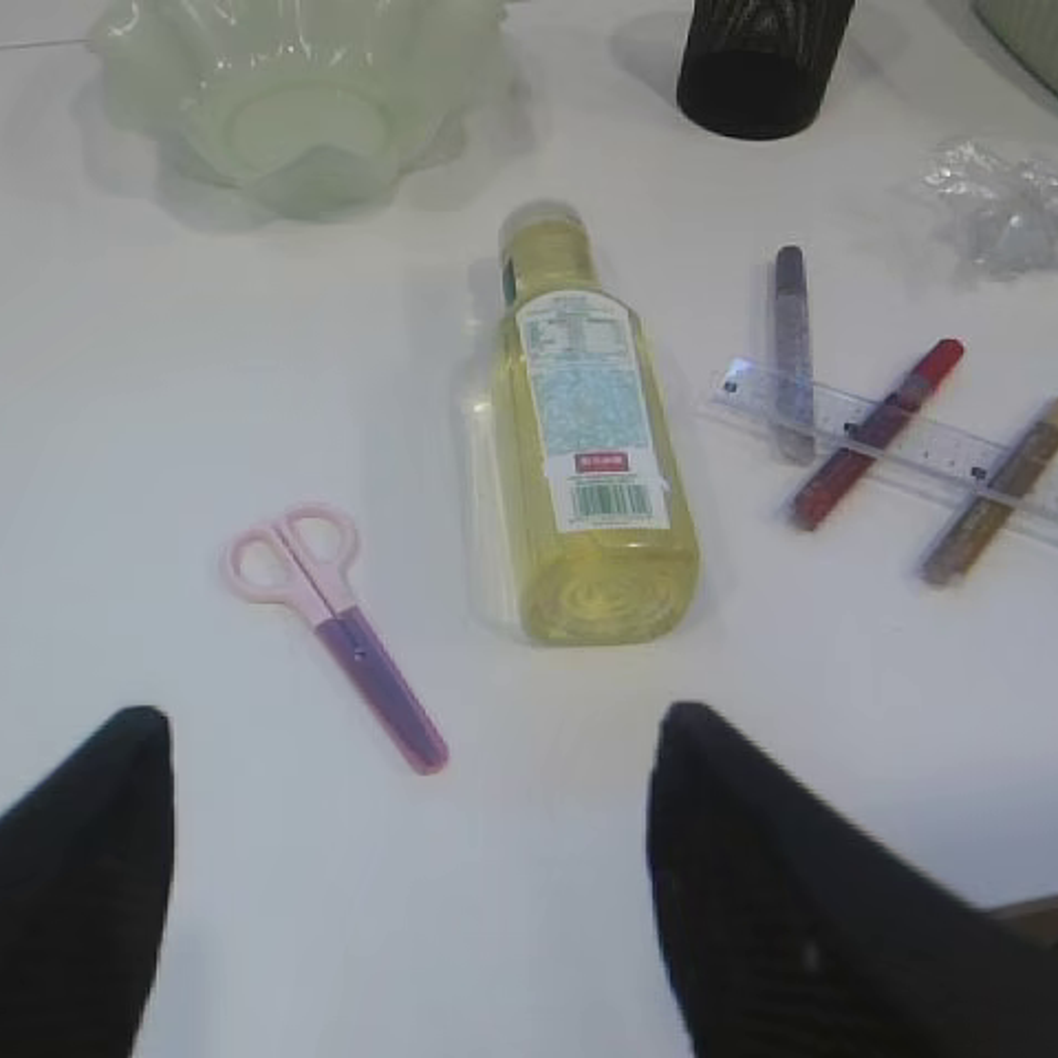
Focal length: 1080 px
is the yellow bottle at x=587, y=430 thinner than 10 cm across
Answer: yes
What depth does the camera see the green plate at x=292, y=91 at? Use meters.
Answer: About 0.631 m from the camera.
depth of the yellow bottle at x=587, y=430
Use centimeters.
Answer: About 38.5 cm from the camera.
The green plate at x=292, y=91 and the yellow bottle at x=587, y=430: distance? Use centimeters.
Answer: Roughly 34.8 cm.
